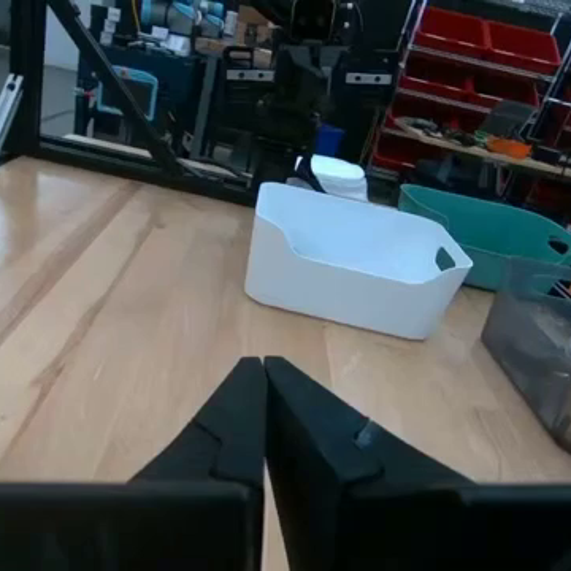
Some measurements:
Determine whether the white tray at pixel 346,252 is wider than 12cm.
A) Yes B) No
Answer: A)
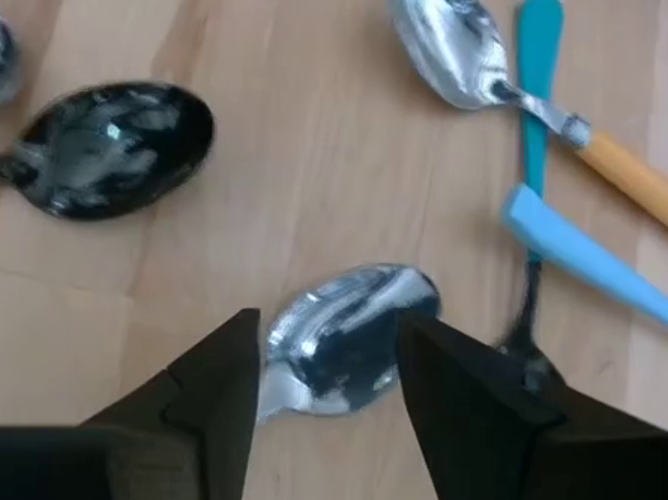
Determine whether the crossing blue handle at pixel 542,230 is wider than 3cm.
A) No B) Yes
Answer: A)
